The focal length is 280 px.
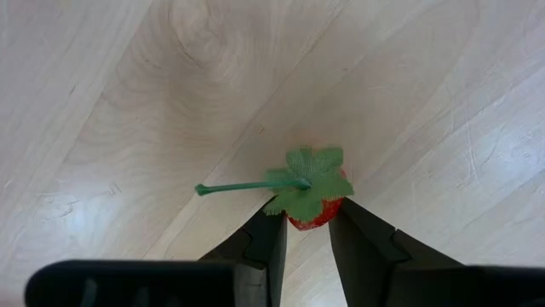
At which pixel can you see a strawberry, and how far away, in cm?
[315,207], 9.5 cm

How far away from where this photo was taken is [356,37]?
3.74 inches

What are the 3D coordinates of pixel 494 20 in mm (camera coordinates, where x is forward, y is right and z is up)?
(93, 75, 47)

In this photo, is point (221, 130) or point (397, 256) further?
point (221, 130)

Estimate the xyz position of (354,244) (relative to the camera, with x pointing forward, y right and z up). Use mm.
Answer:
(65, 19, -21)

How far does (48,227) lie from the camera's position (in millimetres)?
125

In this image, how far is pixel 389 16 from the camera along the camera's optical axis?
93mm

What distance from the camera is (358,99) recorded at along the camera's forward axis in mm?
102

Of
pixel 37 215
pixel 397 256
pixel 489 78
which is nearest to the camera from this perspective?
pixel 397 256

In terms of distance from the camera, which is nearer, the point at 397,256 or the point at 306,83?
the point at 397,256

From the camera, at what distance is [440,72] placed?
98 mm

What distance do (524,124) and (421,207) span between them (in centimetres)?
5.0

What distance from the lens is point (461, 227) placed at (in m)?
0.123

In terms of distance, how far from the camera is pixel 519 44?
95mm

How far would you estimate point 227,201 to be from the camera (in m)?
0.120

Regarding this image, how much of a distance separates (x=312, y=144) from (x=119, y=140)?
0.077m

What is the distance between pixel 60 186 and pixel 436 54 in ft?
0.519

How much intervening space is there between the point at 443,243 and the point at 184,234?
0.119m
